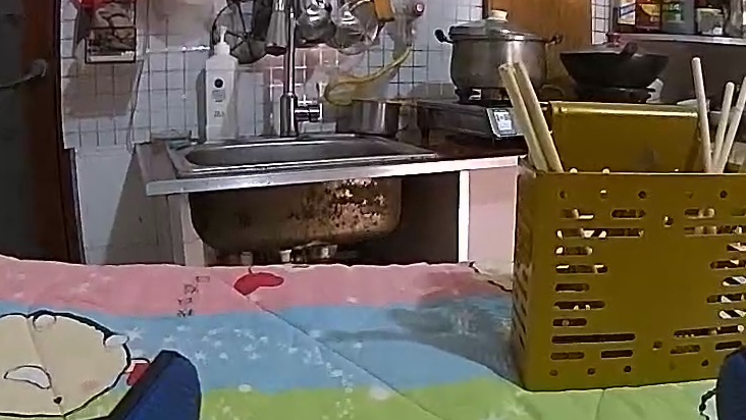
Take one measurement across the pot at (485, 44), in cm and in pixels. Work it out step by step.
True span ≈ 24.5 cm
Edges: (450, 70), (544, 39)
Span in pixels = sqrt((544 - 450)^2 + (70 - 39)^2) = 99 px
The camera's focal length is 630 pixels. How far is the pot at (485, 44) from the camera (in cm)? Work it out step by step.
Distance = focal length * true span / span in pixels = 630 * 24.5 / 99 = 155.9 cm
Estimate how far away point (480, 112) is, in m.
1.41
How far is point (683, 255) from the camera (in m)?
0.35
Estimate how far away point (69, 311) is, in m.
0.40
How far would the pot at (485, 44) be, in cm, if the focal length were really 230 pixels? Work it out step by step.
Distance = focal length * true span / span in pixels = 230 * 24.5 / 99 = 56.9 cm
